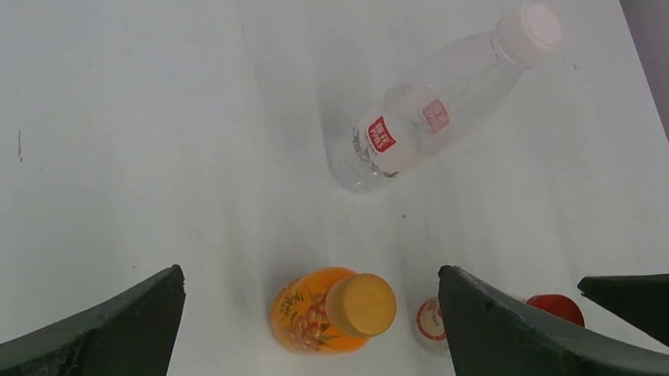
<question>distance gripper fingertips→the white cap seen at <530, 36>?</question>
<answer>192 millimeters in a straight line.</answer>
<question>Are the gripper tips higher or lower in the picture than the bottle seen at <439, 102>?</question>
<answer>The gripper tips are lower in the picture.</answer>
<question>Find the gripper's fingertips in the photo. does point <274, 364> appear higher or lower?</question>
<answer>Point <274, 364> is lower in the photo.</answer>
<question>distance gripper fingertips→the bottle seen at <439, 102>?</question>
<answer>197 millimeters in a straight line.</answer>
